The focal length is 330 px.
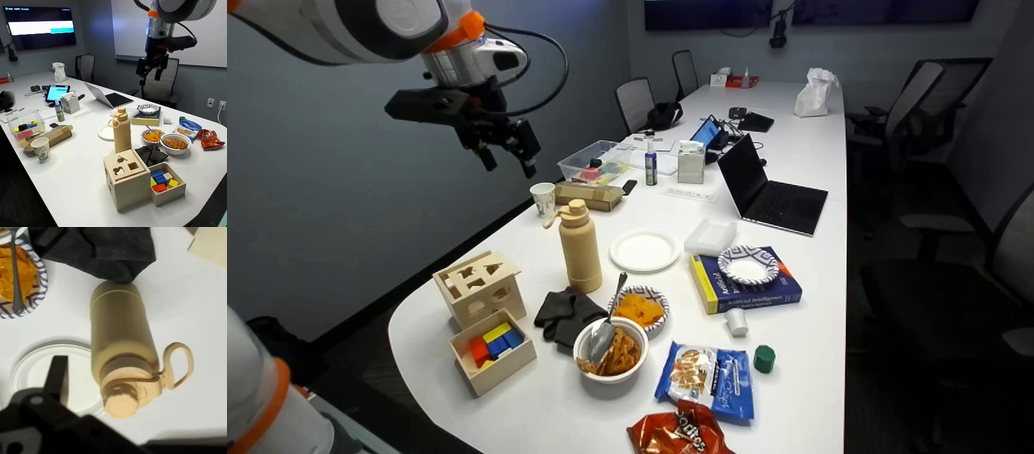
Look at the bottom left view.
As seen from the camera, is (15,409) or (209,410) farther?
(209,410)

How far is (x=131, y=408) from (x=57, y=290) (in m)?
0.286

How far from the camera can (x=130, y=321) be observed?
1.513 feet

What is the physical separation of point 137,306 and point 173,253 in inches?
4.70

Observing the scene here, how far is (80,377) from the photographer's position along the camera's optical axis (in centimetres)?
68.6

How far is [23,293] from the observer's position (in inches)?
21.04

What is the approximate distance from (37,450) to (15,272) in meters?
0.387

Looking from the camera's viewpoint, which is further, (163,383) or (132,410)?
(163,383)

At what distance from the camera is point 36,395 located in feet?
0.378

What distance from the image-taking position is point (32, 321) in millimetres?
608

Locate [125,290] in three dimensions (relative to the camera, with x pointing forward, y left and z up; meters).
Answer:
(0.535, -0.019, 0.081)

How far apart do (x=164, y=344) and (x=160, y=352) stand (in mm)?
19

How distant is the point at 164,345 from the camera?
26.00 inches

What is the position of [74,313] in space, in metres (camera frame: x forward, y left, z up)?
(0.605, 0.073, 0.049)

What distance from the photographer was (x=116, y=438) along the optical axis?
90 millimetres

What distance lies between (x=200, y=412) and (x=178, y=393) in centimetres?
8.4

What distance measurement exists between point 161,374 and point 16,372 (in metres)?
0.355

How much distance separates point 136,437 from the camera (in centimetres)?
80.6

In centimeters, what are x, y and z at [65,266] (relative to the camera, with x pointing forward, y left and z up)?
(55.5, 8.2, 12.5)

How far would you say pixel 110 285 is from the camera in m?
0.552

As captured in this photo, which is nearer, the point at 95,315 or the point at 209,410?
the point at 95,315

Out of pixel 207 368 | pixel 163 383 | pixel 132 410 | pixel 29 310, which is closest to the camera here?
pixel 132 410

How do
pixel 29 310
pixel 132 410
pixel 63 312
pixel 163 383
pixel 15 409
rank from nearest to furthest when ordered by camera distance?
pixel 15 409 < pixel 132 410 < pixel 163 383 < pixel 29 310 < pixel 63 312
